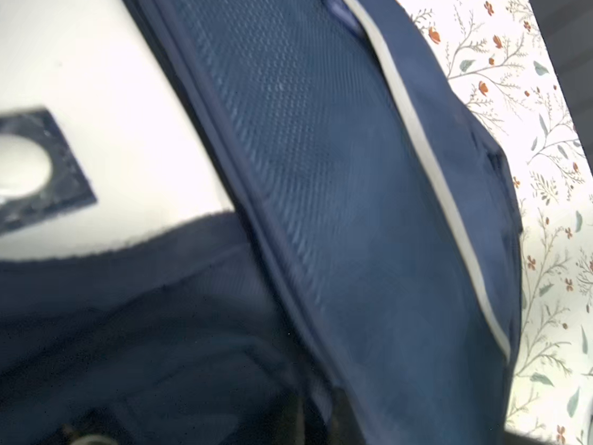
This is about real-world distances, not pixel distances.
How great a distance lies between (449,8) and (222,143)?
365 millimetres

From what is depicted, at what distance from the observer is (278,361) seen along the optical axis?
93 millimetres

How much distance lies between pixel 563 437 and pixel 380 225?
0.333m

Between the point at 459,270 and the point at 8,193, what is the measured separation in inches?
5.71

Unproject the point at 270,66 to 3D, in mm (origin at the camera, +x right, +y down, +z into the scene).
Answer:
(-8, -47, 114)

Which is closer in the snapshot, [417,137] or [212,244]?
[212,244]

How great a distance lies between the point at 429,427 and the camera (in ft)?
0.356

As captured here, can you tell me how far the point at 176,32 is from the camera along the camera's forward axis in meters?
0.098

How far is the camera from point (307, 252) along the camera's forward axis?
10.1 cm

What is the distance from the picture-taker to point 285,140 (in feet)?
0.352

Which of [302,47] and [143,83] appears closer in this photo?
[143,83]

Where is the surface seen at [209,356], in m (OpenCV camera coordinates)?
(-0.020, 0.029, 0.085)

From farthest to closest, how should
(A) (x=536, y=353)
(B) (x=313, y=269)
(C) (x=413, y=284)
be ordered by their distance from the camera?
1. (A) (x=536, y=353)
2. (C) (x=413, y=284)
3. (B) (x=313, y=269)

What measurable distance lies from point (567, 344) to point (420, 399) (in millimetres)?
330

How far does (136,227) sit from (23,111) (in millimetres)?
32

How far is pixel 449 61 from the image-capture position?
0.338 metres

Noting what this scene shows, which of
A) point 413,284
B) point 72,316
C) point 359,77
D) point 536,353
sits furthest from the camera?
point 536,353

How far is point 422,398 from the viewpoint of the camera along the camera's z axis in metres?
0.110

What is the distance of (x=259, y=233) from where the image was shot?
97mm

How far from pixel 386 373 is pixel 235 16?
11.2cm

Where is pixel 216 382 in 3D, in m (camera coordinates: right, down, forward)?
(-0.018, 0.034, 0.086)

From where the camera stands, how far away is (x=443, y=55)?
0.335m

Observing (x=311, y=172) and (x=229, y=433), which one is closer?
(x=229, y=433)
